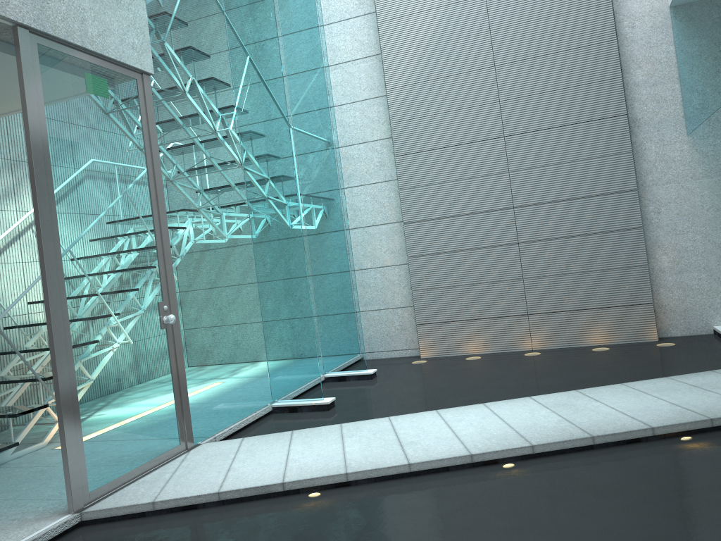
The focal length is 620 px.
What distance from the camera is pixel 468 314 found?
554cm

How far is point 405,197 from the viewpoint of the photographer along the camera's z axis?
571cm

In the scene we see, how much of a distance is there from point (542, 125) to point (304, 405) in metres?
3.07

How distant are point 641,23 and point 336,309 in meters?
3.49

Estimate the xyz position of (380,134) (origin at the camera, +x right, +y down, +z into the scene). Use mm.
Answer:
(192, -1087, 5958)

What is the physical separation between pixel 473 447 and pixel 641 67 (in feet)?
12.8

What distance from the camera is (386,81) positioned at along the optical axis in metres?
5.75

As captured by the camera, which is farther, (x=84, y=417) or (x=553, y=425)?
(x=553, y=425)

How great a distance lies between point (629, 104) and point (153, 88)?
3876 mm

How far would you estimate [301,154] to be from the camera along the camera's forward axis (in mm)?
5191

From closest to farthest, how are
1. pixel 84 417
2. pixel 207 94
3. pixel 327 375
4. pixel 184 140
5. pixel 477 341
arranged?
pixel 84 417
pixel 184 140
pixel 207 94
pixel 327 375
pixel 477 341

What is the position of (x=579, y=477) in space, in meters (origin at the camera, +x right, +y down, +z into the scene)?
(0.85, 0.89, 2.43)

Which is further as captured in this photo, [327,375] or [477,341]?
[477,341]

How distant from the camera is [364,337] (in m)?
6.05

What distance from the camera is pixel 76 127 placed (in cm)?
287

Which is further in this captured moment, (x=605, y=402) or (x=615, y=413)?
(x=605, y=402)

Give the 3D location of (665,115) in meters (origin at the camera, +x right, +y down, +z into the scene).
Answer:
(2.53, -1.11, 5.18)

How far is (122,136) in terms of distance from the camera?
316 centimetres

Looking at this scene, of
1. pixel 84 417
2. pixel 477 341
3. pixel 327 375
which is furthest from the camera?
pixel 477 341

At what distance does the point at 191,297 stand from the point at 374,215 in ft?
9.04

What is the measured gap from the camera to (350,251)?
5069mm

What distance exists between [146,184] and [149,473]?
145cm

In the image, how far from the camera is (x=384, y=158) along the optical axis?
595 cm
